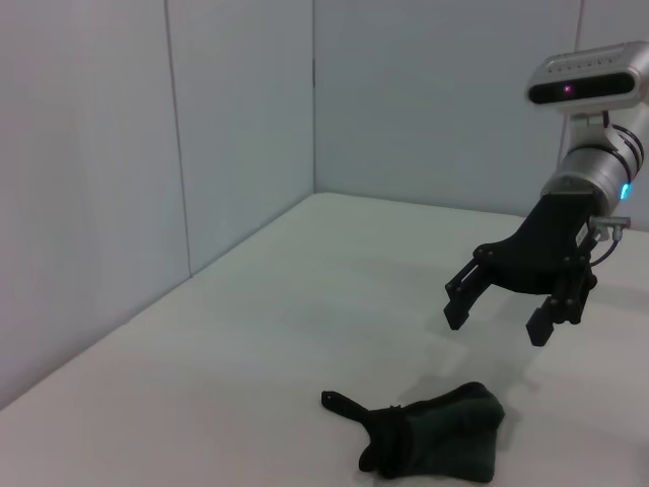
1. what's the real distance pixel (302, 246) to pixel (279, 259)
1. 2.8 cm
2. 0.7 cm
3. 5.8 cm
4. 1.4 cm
3
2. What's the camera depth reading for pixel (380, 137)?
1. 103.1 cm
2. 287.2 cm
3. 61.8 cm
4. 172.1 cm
1
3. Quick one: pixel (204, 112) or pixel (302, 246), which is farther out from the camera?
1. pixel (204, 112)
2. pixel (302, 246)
2
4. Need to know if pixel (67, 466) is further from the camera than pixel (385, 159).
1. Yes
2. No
2
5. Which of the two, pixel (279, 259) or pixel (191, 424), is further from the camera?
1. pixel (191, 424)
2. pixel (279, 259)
2
